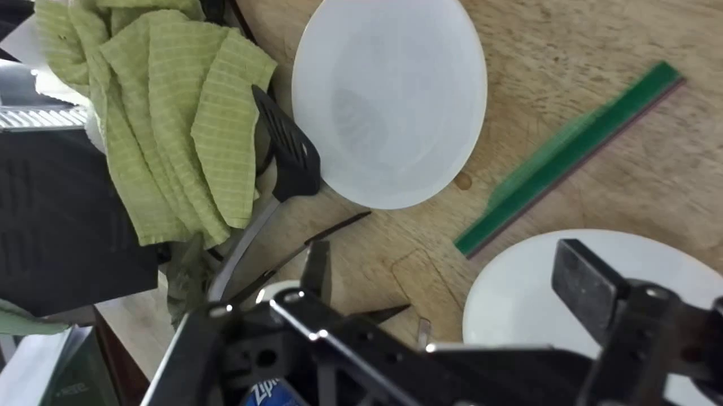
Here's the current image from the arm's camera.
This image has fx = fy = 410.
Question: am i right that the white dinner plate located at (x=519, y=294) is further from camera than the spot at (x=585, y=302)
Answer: yes

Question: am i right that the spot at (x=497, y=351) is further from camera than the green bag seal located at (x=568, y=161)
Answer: no

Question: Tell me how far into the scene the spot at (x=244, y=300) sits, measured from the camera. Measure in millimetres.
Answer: I'd estimate 473 millimetres.

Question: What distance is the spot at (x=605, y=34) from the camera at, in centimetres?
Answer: About 22.9 centimetres from the camera.

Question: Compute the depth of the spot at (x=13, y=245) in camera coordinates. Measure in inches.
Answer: Depth: 16.7 inches.

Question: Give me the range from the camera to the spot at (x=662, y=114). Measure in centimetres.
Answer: Approximately 22.1 centimetres.

